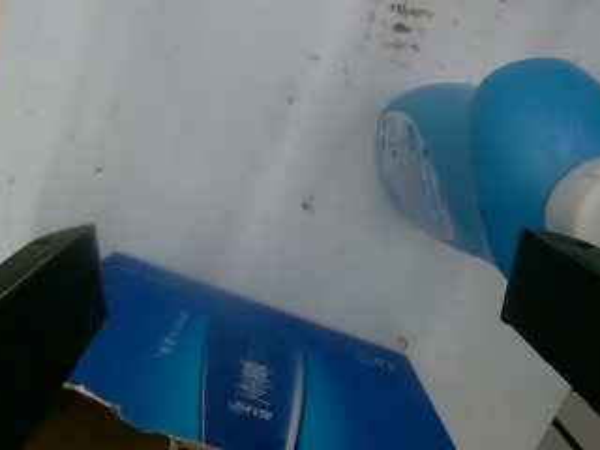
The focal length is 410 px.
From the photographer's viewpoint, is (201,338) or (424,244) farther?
(424,244)

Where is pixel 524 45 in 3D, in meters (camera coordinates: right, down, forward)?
(0.149, -0.120, 0.286)

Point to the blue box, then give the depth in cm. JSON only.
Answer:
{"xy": [269, 374], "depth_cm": 22.8}

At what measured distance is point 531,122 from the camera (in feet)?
0.446

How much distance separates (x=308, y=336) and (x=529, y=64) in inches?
8.42

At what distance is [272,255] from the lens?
31.0 centimetres

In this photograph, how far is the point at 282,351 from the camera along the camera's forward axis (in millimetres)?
258

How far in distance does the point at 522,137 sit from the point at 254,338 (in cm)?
18.7

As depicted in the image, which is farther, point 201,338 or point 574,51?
point 574,51

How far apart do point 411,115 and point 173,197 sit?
17.4 centimetres

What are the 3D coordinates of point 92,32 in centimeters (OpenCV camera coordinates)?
(-14.3, -13.3, 26.7)

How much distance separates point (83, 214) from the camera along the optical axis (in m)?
0.295

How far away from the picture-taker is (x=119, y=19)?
26.6 cm

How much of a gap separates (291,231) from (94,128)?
16.2cm

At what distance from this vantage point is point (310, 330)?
0.306m

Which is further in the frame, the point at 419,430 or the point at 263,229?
the point at 263,229

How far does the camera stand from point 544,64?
0.145 meters

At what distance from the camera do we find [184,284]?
0.294 metres
